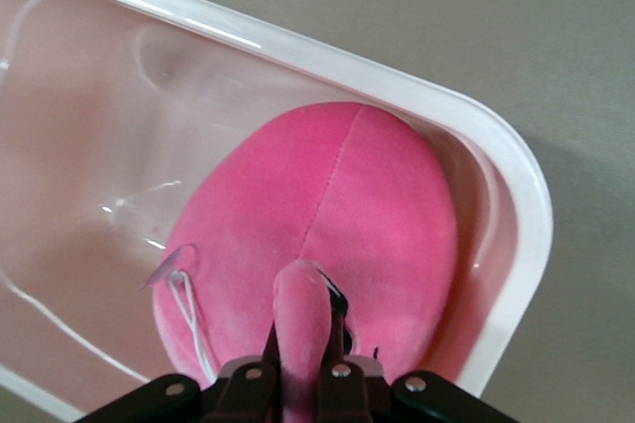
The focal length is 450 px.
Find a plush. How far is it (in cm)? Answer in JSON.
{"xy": [336, 190], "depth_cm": 19.3}
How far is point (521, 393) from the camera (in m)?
0.33
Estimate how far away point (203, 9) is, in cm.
18.2
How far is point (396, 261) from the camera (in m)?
0.19
